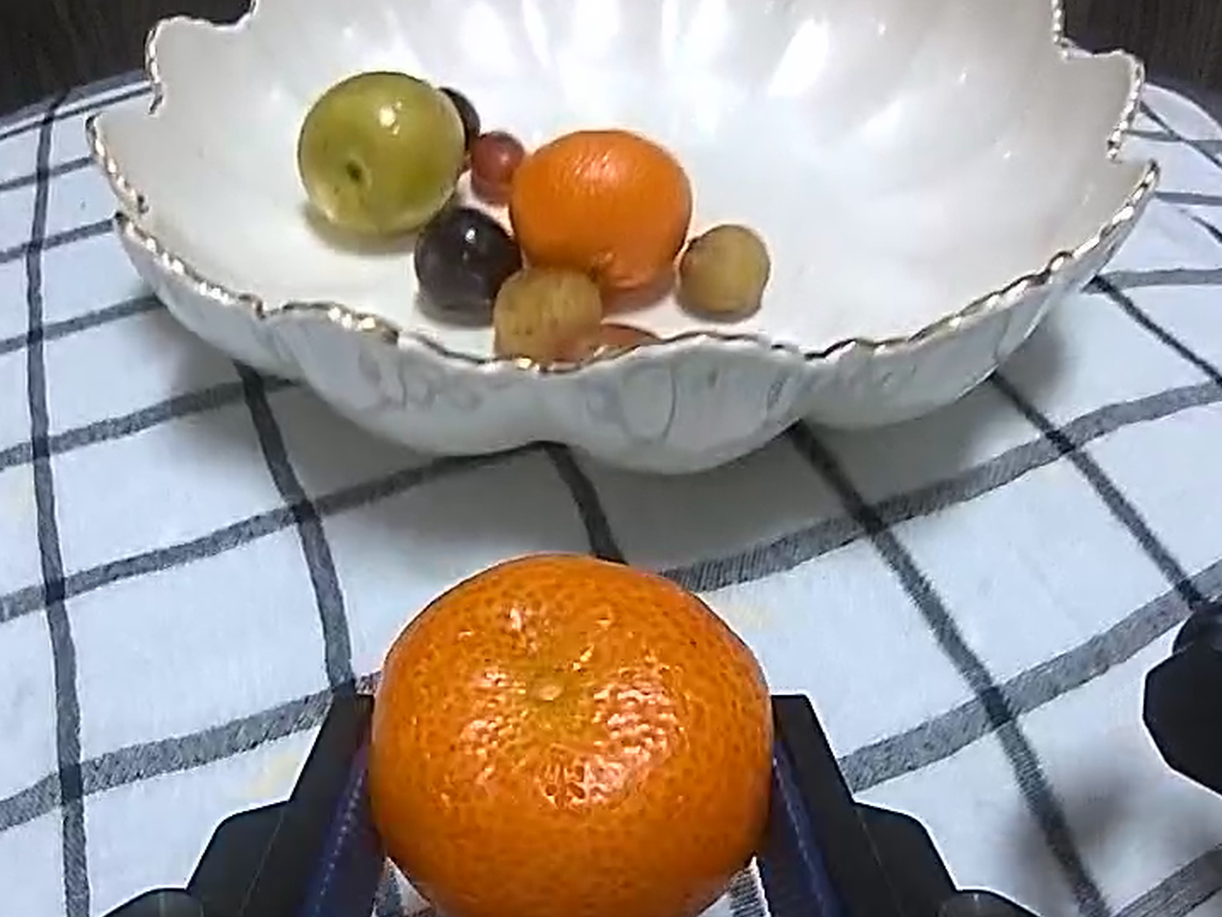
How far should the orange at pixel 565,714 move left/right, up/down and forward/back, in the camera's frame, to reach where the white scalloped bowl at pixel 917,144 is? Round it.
right by 0.11 m, up by 0.13 m, forward by 0.22 m
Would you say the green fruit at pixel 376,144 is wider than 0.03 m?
yes
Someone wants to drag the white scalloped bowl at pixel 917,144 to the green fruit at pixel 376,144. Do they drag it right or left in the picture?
left
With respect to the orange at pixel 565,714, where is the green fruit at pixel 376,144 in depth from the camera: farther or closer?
farther
